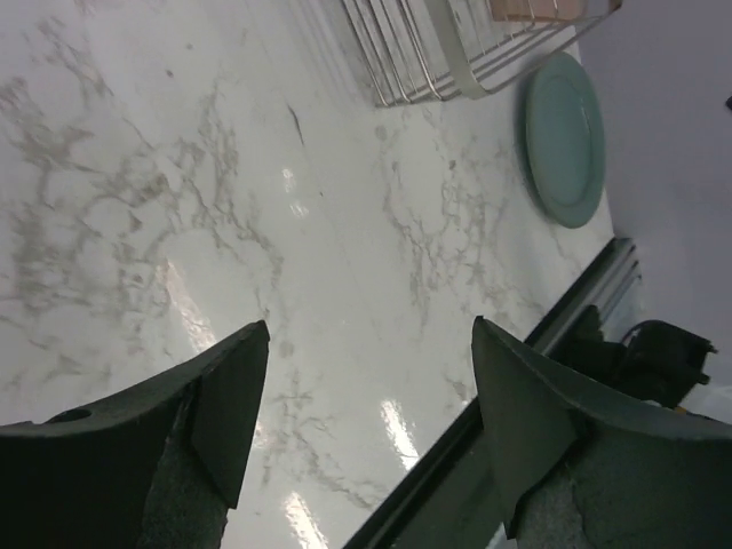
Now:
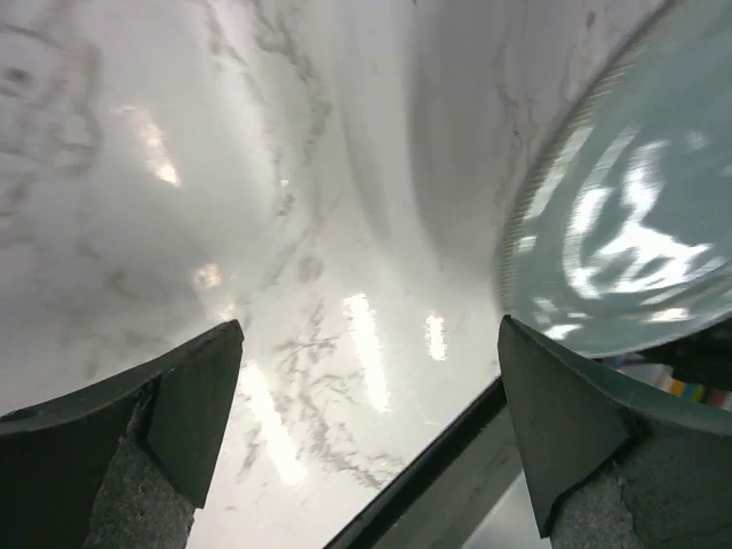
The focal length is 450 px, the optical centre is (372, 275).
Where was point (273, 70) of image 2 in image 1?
[248, 248]
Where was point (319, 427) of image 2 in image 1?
[311, 456]
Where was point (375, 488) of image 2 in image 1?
[367, 510]
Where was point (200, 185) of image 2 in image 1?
[218, 312]
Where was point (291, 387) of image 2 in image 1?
[286, 426]
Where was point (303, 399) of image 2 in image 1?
[296, 435]
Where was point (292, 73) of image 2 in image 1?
[258, 247]
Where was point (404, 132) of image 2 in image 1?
[331, 261]
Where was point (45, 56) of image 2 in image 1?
[147, 268]
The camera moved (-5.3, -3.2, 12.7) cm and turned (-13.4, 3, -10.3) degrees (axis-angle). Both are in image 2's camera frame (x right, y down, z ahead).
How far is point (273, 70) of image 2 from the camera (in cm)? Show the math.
Same point in image 1: (248, 248)
Lens distortion: small
Without the rotation = (248, 248) rotated by (13.4, -3, 10.3) degrees = (233, 112)
Disparity in y = 112 - 70 = 42 px
Pixels from centre = 112 - 275 = -163 px
Depth = (focal length * move down - pixels from centre * move ahead) / disparity = (450 * (-3.2) - (-163) * 12.7) / 42 = (-1440 - (-2070.1)) / 42 = 630.1 / 42 = 15.0 cm
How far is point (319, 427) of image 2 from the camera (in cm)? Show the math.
Same point in image 1: (311, 456)
Lens distortion: small
Without the rotation = (311, 456) rotated by (13.4, -3, 10.3) degrees = (270, 329)
Disparity in y = 329 - 427 = -98 px
Pixels from centre = 329 - 275 = 54 px
Depth = (focal length * move down - pixels from centre * move ahead) / disparity = (450 * (-3.2) - 54 * 12.7) / (-98) = (-1440 - 685.8) / (-98) = -2125.8 / (-98) = 21.7 cm
